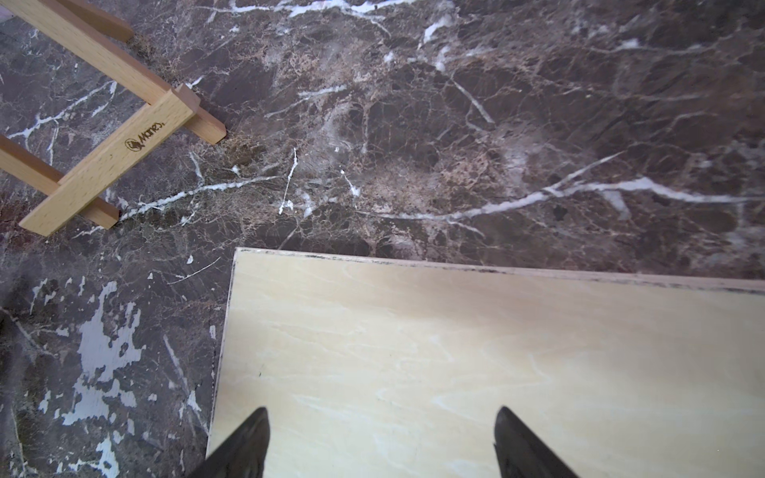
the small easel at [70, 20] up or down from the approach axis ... up
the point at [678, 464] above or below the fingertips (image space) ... below
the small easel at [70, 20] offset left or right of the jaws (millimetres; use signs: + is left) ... 204
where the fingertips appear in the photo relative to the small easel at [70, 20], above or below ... below
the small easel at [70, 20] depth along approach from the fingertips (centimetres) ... 15.1
